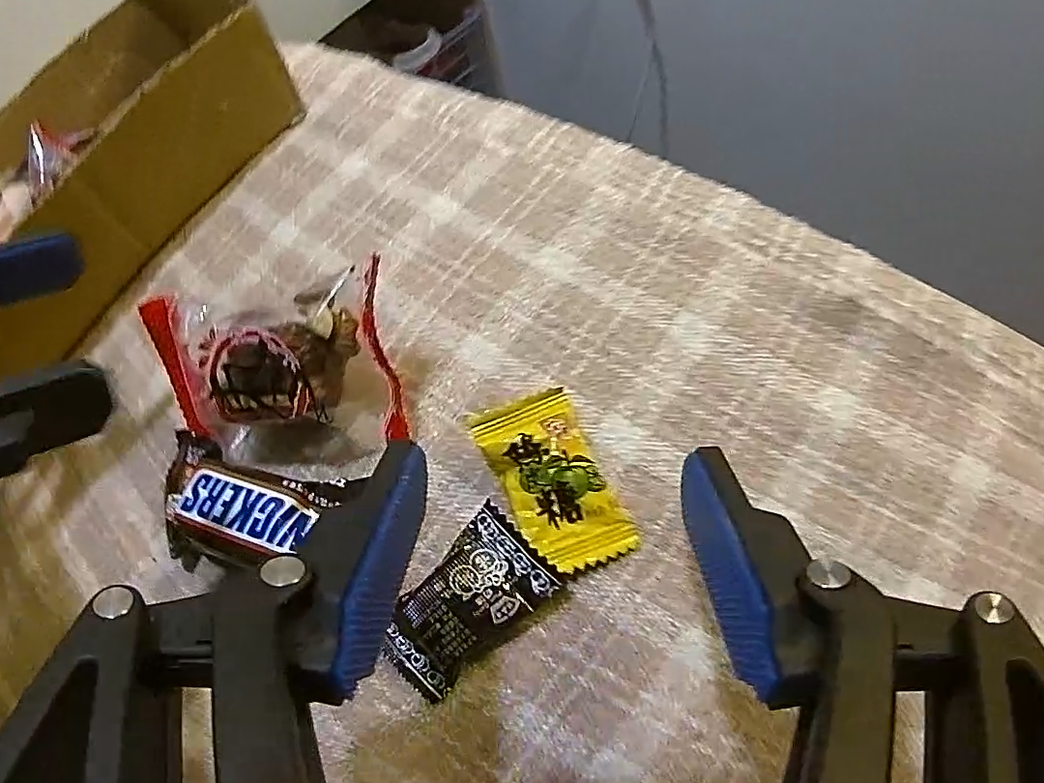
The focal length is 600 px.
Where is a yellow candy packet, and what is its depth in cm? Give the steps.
Location: (568, 513)
Edges: (510, 504), (593, 461)
Size in pixels = √((593 − 510)² + (504 − 461)²) = 93 px
Real size ≈ 2.4 cm
Depth = focal length × real size / size in pixels = 600 × 2.4 / 93 = 15.5 cm
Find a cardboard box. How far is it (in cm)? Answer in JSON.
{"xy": [182, 76], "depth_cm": 18.6}
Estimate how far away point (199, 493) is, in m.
0.144
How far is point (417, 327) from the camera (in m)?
0.184
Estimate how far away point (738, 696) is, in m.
0.117
